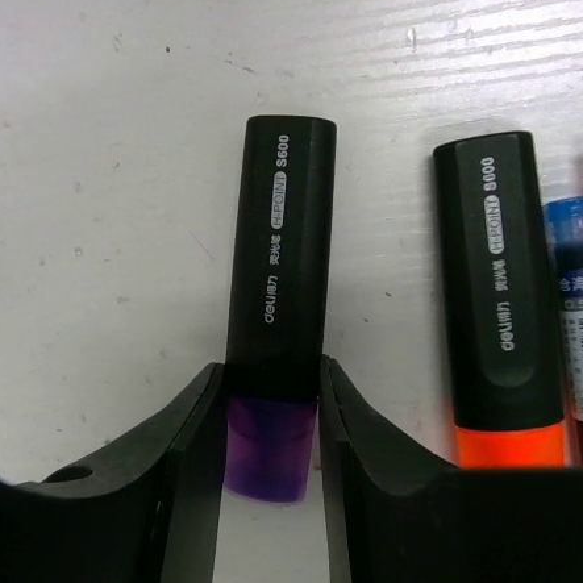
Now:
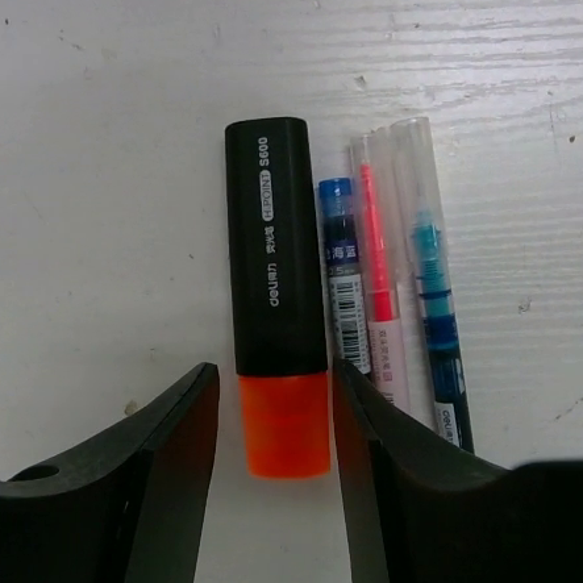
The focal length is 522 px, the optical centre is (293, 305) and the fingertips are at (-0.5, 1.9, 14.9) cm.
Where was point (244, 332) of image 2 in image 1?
[471, 381]
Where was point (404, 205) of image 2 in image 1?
out of view
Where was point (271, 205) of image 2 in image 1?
[501, 236]
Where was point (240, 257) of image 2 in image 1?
[464, 297]
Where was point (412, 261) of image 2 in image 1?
out of view
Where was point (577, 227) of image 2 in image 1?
out of view
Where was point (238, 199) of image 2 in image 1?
[461, 230]
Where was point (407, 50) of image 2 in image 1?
out of view
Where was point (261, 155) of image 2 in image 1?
[485, 179]
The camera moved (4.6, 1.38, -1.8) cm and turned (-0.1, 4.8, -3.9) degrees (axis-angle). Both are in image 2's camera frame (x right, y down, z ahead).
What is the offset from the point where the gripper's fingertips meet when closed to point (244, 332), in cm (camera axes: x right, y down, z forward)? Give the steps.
Match in image 1: (471, 381)
Lens distortion: small
Corrected for the turn = (471, 381) rotated by (0.1, -4.8, 3.9) degrees = (418, 388)
Disparity in x = 418 − 244 = 174 px
Pixels from centre = 418 − 293 = 125 px
Depth = (focal length × move right − pixels from centre × move ahead) / disparity = (522 × 4.6 − 125 × (-1.8)) / 174 = (2401.2 − (-225)) / 174 = 2626.2 / 174 = 15.1 cm
Right of the camera = (x − centre x) × depth / focal length = (244 − 293) × 15.1 / 522 = -1.4 cm
Down from the camera = (y − centre y) × depth / focal length = (332 − 305) × 15.1 / 522 = 0.8 cm
Offset = (right, down, depth) − fingertips = (-1.4, 0.8, 15.1) − (-0.5, 1.9, 14.9) = (-0.9, -1.1, 0.2) cm
Between the fingers? maybe
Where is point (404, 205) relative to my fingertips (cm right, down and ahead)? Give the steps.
Match in image 1: out of view, so can't triangulate
Estimated depth ≈ 15.0 cm
Right of the camera = (x − centre x) × depth / focal length = (404 − 293) × 15.0 / 522 = 3.2 cm
Down from the camera = (y − centre y) × depth / focal length = (205 − 305) × 15.0 / 522 = -2.9 cm
Offset = (right, down, depth) − fingertips = (3.2, -2.9, 15.0) − (-0.5, 1.9, 14.9) = (3.7, -4.8, 0.1) cm
Between the fingers? no
